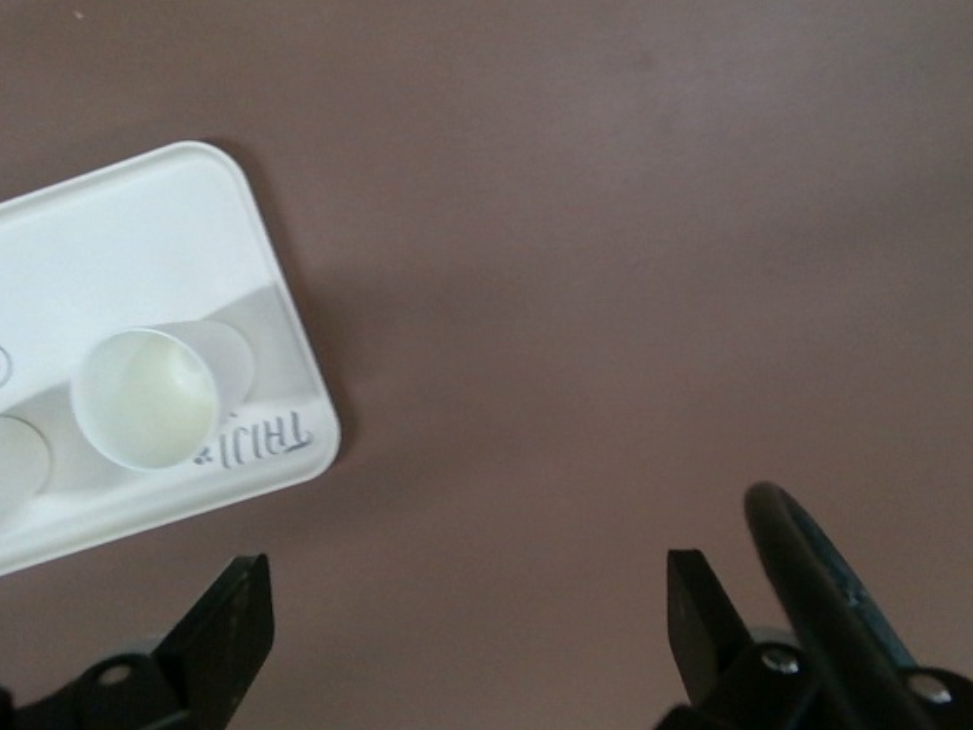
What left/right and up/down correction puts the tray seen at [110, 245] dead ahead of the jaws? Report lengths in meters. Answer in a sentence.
Slide 0.235 m left and 0.075 m up.
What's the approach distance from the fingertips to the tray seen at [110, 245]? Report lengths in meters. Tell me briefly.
About 0.260 m along the axis.
